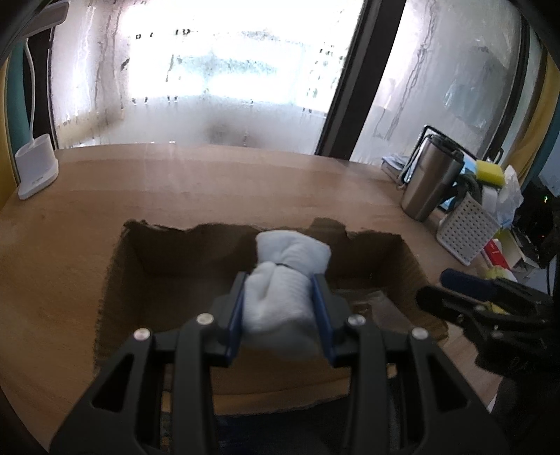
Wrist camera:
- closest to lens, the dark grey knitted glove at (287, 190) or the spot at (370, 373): dark grey knitted glove not visible
- open cardboard box in view: YES
